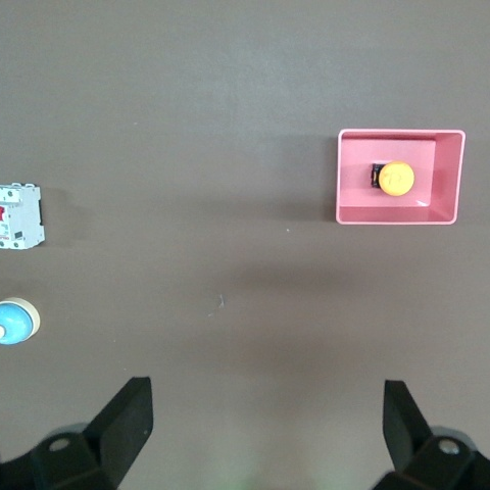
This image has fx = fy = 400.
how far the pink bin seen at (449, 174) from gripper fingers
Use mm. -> ~399 millimeters
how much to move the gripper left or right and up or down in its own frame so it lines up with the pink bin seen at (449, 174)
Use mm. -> 199 millimeters right and 111 millimeters up
